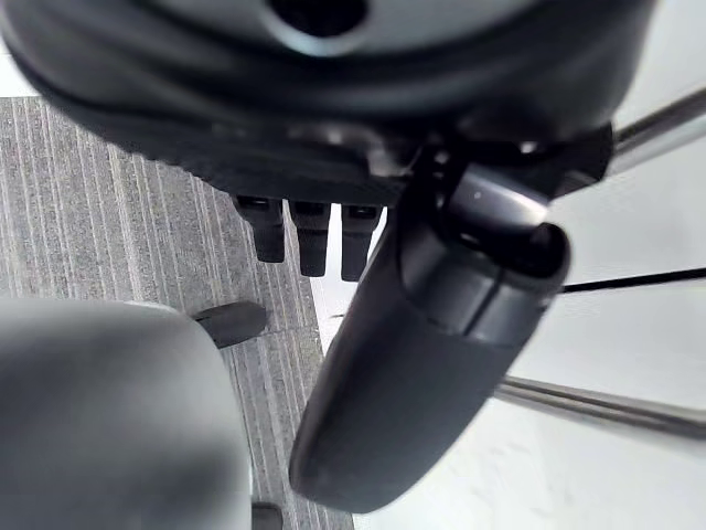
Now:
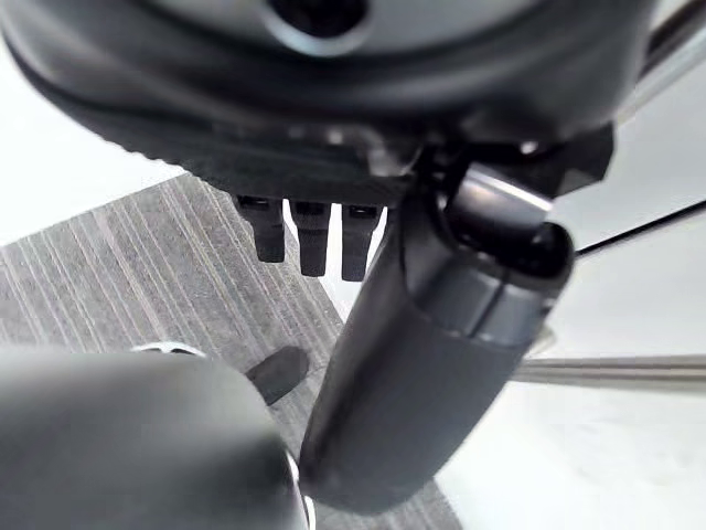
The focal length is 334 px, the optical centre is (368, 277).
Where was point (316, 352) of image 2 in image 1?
[276, 316]
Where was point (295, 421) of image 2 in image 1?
[233, 373]
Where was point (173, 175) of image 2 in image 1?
hidden
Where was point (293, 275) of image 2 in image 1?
hidden
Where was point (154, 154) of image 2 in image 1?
on the gripper
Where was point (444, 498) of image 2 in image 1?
hidden
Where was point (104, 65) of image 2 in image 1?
on the gripper
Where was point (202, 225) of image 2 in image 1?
hidden
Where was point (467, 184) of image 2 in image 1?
moved
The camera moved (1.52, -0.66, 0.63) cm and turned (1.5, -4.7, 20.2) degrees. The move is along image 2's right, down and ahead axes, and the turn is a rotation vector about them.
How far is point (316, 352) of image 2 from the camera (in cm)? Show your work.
Match in image 1: (276, 316)
Lens distortion: small
Corrected for the turn = (276, 316) rotated by (-1.5, 4.7, -20.2) degrees = (324, 348)
Disparity in x = 324 − 316 = 8 px, too small to triangulate
Depth ≈ 65.6 cm
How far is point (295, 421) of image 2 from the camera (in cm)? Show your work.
Match in image 1: (233, 373)
Lens distortion: small
Corrected for the turn = (233, 373) rotated by (-1.5, 4.7, -20.2) degrees = (304, 415)
Disparity in x = 304 − 295 = 9 px, too small to triangulate
Depth ≈ 59.9 cm
